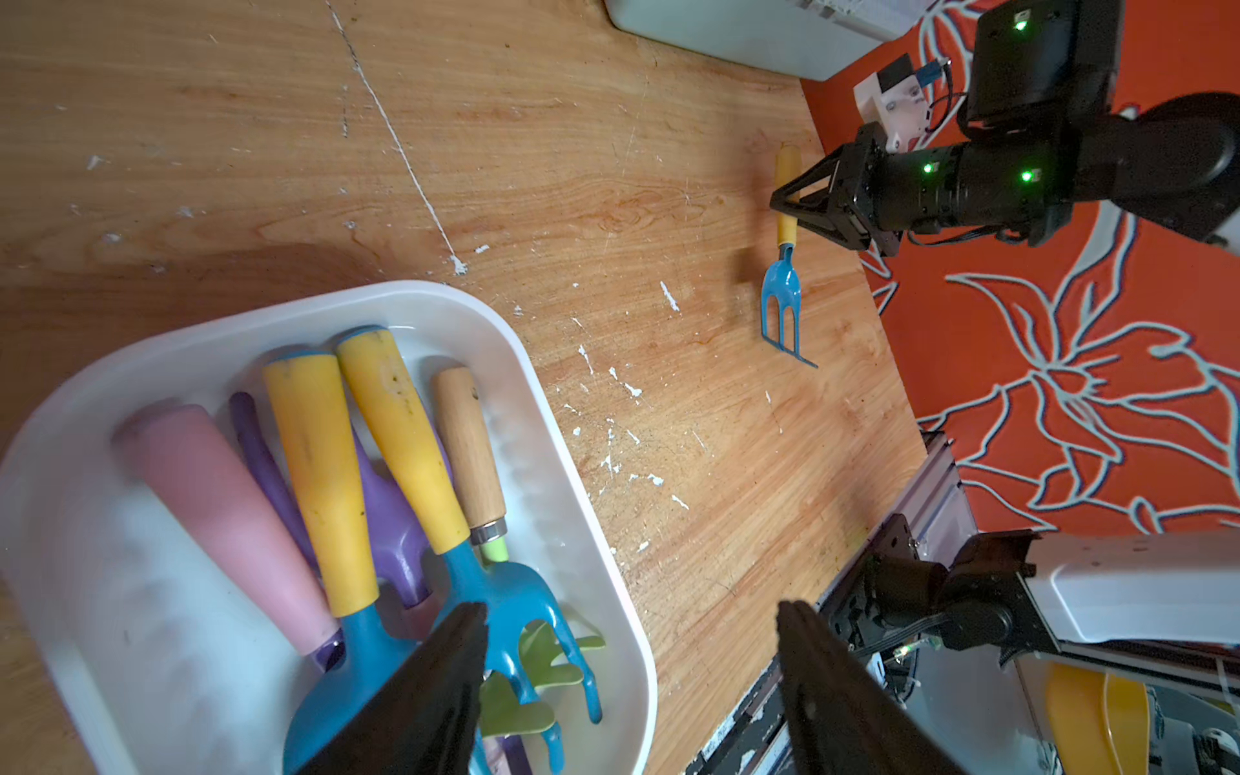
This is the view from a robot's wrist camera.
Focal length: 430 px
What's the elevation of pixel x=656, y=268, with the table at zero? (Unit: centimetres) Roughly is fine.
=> 0
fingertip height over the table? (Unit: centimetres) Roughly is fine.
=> 17
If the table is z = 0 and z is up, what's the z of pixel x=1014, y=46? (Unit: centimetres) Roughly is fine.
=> 23
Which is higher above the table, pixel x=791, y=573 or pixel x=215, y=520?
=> pixel x=215, y=520
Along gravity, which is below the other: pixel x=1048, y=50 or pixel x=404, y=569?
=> pixel x=404, y=569
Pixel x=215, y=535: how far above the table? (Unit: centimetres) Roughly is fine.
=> 4
